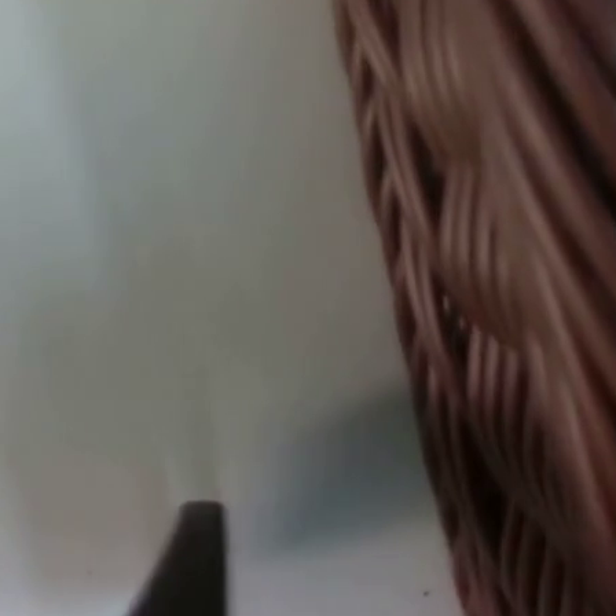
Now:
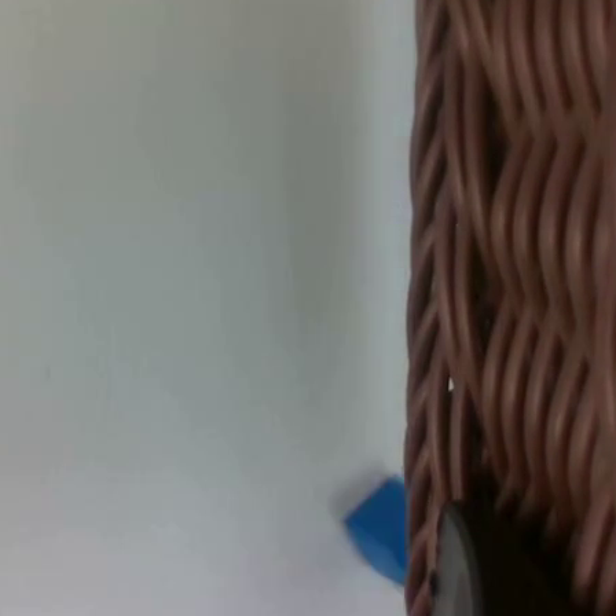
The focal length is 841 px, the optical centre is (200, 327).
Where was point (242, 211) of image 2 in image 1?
out of view
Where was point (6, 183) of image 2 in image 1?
out of view
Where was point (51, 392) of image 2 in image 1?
out of view
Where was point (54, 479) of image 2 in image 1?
out of view
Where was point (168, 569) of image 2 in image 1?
out of view
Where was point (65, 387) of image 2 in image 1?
out of view
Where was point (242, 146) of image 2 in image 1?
out of view
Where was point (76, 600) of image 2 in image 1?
out of view
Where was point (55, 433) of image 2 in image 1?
out of view
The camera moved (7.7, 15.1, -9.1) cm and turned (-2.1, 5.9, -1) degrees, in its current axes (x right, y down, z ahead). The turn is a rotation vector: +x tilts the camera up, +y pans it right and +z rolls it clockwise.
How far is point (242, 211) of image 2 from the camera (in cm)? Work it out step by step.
Match in image 1: out of view, so can't triangulate
Depth ~ 29.4 cm
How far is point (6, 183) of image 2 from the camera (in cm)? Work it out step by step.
Match in image 1: out of view, so can't triangulate
Depth ~ 25.5 cm
